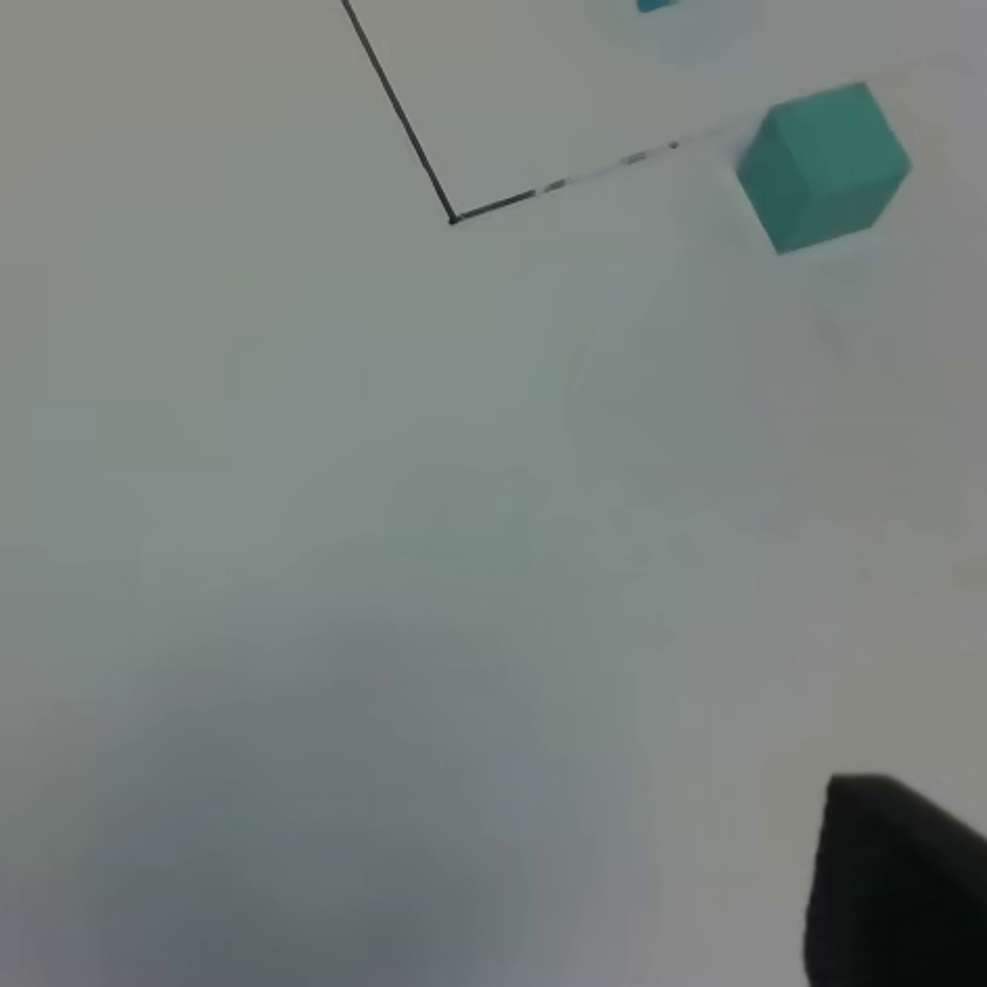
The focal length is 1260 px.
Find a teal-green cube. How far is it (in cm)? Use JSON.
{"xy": [827, 166], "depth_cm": 46.5}
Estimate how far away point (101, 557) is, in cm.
43.7
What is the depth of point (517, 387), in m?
0.47
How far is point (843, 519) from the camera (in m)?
0.46
